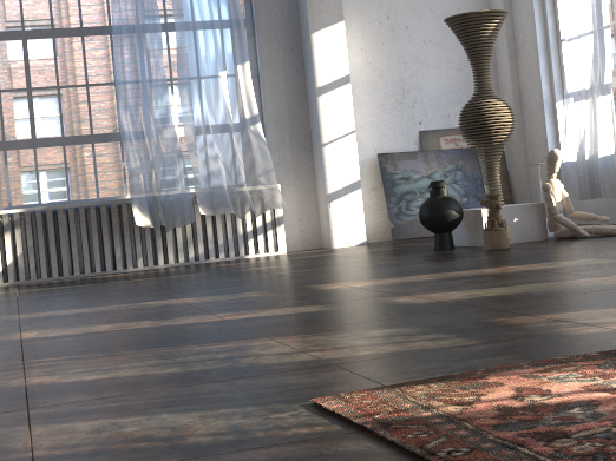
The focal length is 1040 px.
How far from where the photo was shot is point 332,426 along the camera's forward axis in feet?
9.34

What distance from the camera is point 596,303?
492 cm

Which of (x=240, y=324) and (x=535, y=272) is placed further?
(x=535, y=272)

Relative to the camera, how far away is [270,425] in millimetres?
2937

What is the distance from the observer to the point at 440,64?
45.1ft

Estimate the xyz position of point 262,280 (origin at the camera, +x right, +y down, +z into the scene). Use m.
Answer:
(-0.38, 0.41, 8.68)

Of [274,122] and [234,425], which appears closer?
[234,425]

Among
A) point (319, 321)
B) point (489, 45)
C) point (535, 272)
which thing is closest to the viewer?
point (319, 321)

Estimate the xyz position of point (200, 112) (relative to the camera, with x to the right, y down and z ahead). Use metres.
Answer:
(-1.30, -1.42, 12.53)

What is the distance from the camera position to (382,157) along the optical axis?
44.0 ft

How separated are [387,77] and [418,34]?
721 millimetres

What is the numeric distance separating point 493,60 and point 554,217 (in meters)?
4.40

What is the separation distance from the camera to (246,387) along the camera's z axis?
3589mm

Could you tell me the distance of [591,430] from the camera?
2.44 metres

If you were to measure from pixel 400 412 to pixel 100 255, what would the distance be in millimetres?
9747

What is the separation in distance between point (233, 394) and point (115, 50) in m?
9.58

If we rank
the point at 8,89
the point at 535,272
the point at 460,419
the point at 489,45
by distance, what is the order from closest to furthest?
1. the point at 460,419
2. the point at 535,272
3. the point at 489,45
4. the point at 8,89

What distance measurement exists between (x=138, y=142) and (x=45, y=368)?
8110mm

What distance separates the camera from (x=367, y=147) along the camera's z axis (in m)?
13.5

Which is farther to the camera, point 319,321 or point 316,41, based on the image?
point 316,41

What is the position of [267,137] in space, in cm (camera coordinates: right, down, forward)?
(-51, -117, 1308)

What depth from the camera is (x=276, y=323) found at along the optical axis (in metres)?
5.41

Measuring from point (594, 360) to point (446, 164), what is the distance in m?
10.4
